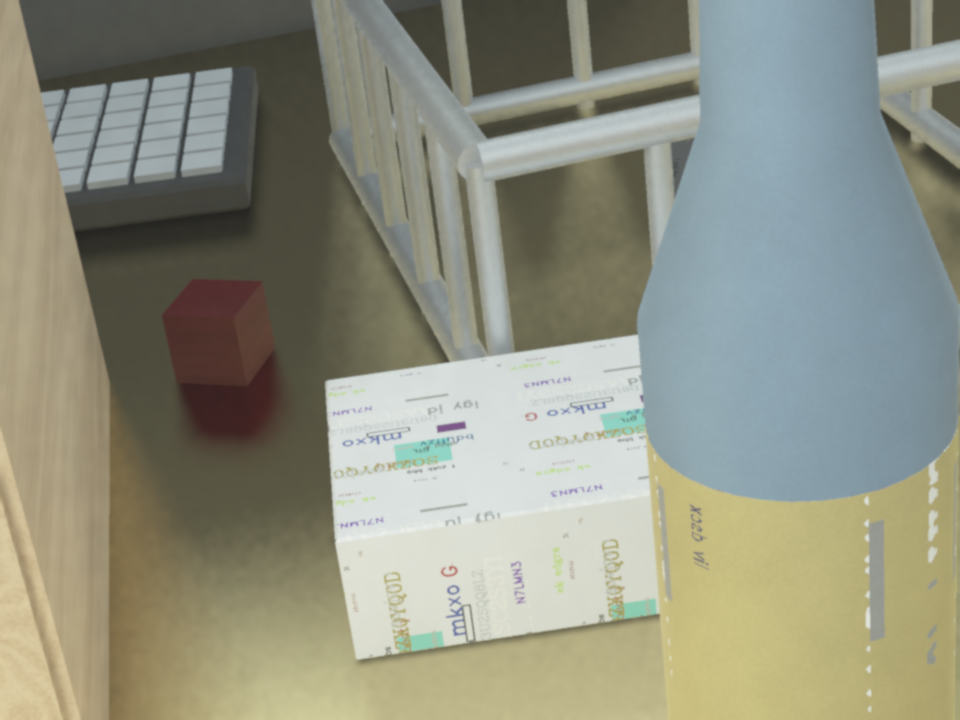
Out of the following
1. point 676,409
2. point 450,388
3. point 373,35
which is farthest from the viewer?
point 373,35

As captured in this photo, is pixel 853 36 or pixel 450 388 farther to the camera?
pixel 450 388

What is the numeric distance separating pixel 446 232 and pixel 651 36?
0.320 metres

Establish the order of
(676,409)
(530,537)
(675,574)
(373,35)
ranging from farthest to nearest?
1. (373,35)
2. (530,537)
3. (675,574)
4. (676,409)

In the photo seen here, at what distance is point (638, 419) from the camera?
52.2 centimetres

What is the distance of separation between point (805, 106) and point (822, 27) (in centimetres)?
1.4

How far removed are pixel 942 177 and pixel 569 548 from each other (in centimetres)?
29.7

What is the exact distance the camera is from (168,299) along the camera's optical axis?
0.706 meters

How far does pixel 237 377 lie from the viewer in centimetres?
64.2

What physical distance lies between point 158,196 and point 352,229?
8.2 cm

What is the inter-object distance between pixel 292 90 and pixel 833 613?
1.860 ft

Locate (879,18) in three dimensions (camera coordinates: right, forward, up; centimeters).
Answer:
(18.3, 87.5, 15.6)

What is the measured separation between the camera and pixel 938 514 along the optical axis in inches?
14.20

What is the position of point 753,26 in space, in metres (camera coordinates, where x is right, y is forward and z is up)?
(0.046, 0.320, 0.056)

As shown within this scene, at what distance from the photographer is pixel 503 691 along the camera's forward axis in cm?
48.9

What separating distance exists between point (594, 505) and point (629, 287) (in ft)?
0.640

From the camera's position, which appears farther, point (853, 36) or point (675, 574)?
point (675, 574)

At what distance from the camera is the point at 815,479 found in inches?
13.56

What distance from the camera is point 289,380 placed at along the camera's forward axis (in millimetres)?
643

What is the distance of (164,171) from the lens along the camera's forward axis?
30.22 inches

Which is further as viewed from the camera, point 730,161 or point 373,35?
point 373,35

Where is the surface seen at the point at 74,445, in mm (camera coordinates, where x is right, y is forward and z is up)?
(-112, 529, -24)

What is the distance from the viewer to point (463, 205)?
74.8 centimetres
